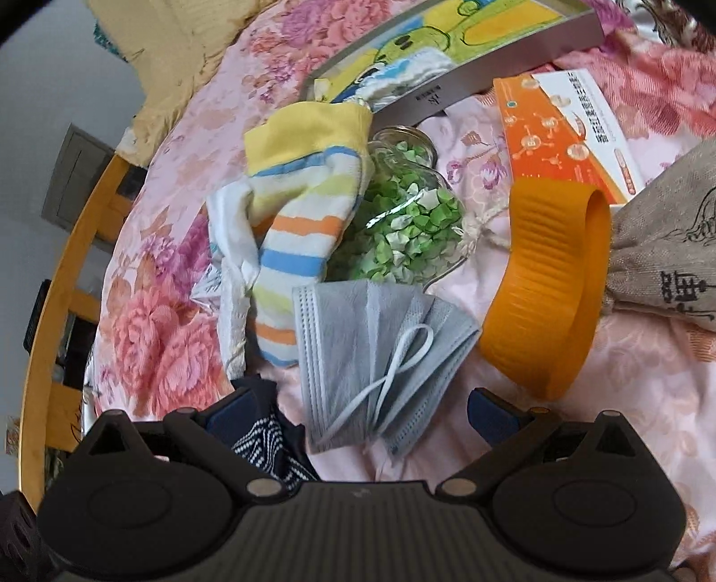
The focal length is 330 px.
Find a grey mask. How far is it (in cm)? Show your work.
Position in the image: (376, 353)
Edge pixels: (378, 440), (388, 283)
Size in pixels = √((388 - 378)² + (440 - 283)²) = 157 px
Real size ≈ 8.3 cm
Depth = focal length · real size / size in pixels = 330 · 8.3 / 157 = 17.4 cm
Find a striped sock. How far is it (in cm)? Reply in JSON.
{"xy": [295, 233], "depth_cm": 18.3}
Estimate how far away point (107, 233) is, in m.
0.567
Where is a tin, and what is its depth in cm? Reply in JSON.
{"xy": [492, 67], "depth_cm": 20.6}
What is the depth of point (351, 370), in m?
0.161
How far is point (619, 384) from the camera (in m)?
0.126
